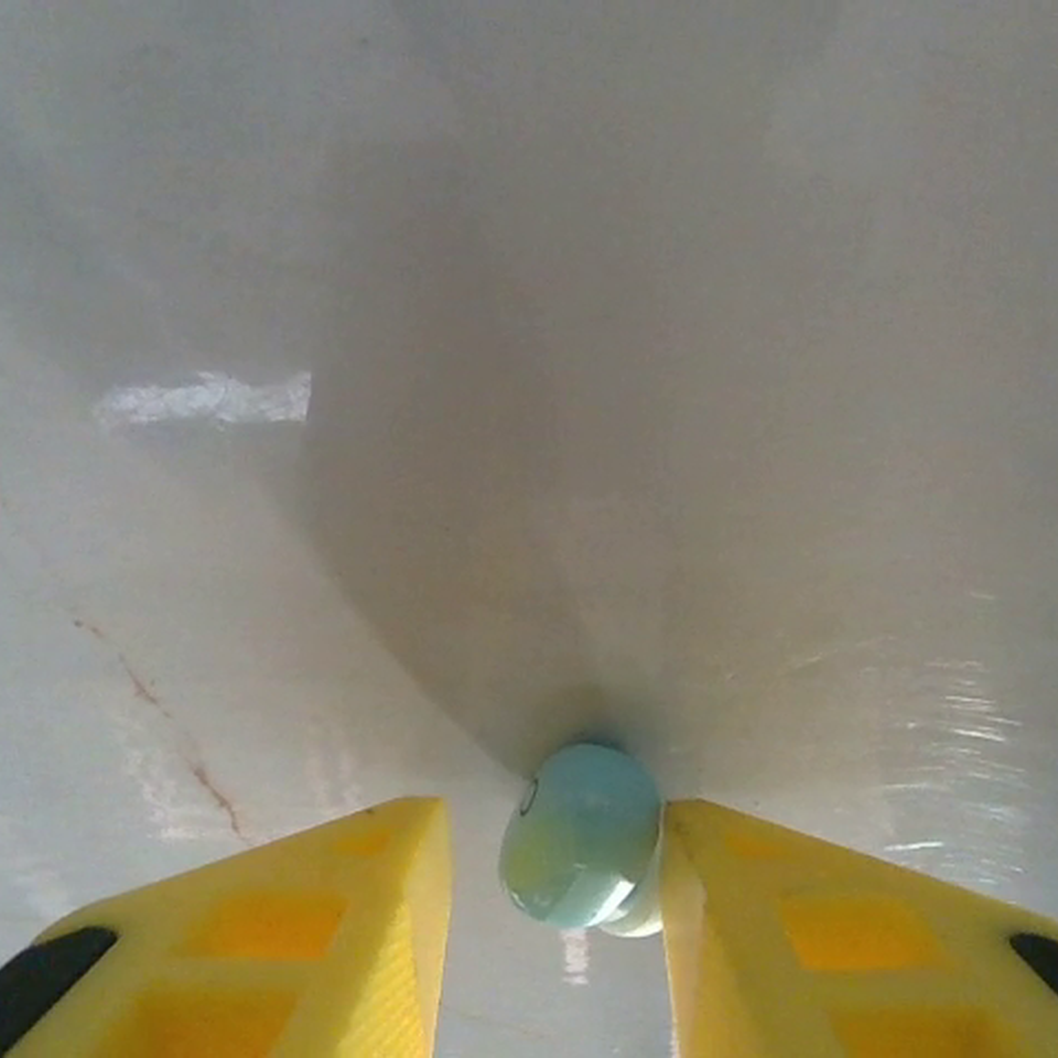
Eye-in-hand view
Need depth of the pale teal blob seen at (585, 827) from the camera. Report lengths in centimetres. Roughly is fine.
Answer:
Approximately 9 centimetres.
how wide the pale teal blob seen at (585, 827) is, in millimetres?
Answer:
Just about 16 millimetres.
